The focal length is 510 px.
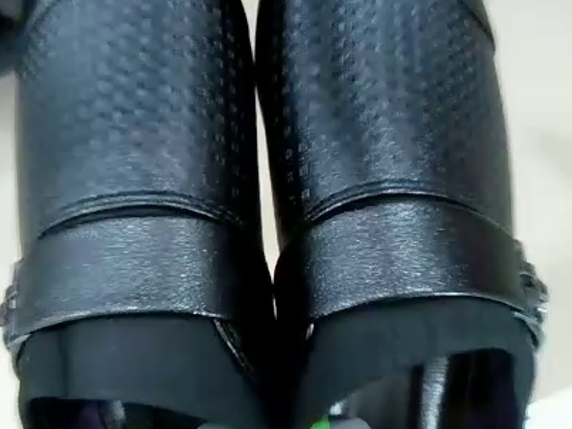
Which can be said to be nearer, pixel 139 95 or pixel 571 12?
pixel 139 95

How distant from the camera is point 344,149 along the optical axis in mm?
122

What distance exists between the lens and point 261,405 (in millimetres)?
103

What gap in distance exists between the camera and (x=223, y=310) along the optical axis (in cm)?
10.8

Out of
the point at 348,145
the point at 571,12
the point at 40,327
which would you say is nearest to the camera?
the point at 40,327

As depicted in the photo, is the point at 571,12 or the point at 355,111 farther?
the point at 571,12

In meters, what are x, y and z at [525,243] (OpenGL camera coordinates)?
(0.189, -0.021, -0.376)

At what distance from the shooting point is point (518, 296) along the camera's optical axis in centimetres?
11.4

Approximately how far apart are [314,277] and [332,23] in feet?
0.218

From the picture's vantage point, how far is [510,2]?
0.353 meters

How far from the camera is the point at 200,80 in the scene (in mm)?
128

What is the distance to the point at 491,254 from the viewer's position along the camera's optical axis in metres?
0.115

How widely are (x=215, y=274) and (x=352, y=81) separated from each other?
5.8cm

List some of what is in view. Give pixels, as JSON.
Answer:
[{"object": "held shoes", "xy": [259, 141]}]

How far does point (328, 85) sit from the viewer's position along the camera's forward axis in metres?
0.127

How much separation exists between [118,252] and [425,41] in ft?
0.306

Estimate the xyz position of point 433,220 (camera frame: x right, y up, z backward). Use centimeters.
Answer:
(3.3, -0.1, -11.3)

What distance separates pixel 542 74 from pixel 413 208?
32.1 cm
